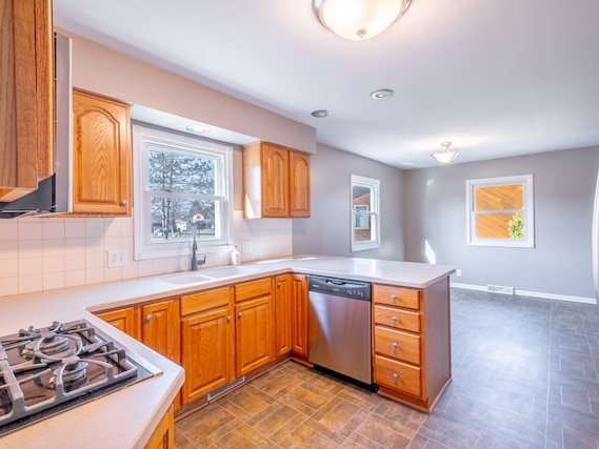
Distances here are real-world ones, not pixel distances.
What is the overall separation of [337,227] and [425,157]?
79.9 inches

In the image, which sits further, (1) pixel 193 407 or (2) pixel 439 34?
(1) pixel 193 407

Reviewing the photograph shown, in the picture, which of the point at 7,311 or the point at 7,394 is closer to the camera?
the point at 7,394

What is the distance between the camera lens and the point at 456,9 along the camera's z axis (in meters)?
1.50

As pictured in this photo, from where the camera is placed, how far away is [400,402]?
6.89 ft

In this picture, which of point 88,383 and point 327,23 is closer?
point 88,383

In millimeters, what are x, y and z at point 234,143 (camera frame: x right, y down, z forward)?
(-639, -801, 2940)

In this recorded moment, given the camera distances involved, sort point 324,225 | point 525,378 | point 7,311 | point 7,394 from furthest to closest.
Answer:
point 324,225 > point 525,378 > point 7,311 > point 7,394

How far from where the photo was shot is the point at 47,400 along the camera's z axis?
0.71 m

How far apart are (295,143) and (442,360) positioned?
238 cm

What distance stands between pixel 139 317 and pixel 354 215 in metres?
3.58

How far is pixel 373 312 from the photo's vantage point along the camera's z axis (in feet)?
7.12

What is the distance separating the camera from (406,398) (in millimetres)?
2078

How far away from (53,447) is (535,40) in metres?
2.74

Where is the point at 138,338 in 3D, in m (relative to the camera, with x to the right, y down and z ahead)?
(-0.92, 0.65, 1.73)

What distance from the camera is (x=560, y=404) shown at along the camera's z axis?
2.02 meters

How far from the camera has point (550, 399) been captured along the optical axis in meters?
2.08

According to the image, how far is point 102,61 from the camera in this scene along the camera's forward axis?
6.06ft

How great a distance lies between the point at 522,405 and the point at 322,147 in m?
3.38

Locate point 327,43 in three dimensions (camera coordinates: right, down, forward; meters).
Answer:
(0.18, -1.10, 1.79)

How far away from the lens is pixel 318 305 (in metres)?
2.49

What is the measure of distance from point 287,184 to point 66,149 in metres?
2.46

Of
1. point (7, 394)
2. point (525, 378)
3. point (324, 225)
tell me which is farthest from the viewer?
point (324, 225)
